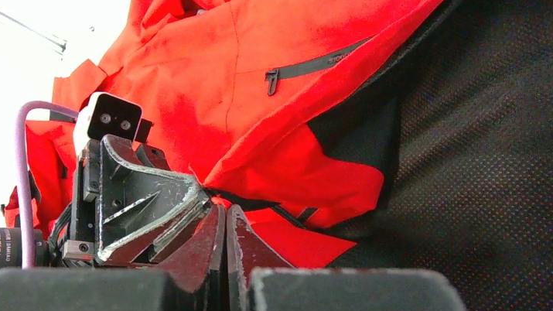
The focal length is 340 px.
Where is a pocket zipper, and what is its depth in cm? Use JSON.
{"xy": [315, 63], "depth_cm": 30.7}
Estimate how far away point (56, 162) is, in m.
0.507
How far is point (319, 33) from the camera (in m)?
0.309
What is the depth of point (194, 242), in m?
0.099
